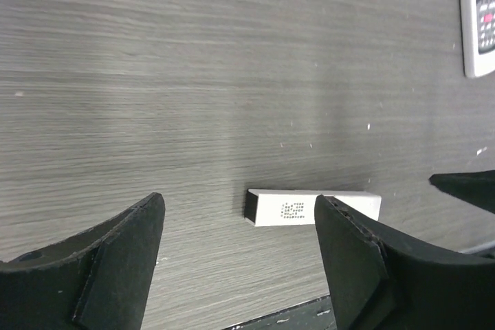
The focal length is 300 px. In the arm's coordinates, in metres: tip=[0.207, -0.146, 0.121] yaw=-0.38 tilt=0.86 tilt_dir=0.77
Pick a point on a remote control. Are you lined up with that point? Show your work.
Remote control: pixel (482, 20)
Going straight down, the gripper lands at: (187, 174)
Gap right in the image ≈ 0.367 m
Gap up in the image ≈ 0.177 m
Image right, in the arm's axes = (cos(yaw), sin(yaw)) = (cos(-0.38), sin(-0.38)) = (0.929, -0.371)
Image up, in the arm's axes = (-sin(yaw), cos(yaw)) = (0.371, 0.929)
Move = gap right · image right + gap up · image up = 0.367 · (0.929, -0.371) + 0.177 · (0.371, 0.929) = (0.407, 0.028) m
New position = tip + move = (0.207, -0.146) + (0.407, 0.028) = (0.614, -0.118) m
Distance to move = √(0.407² + 0.028²) = 0.408 m
Lined up (within 0.02 m)? 0.408 ≥ 0.02, so no
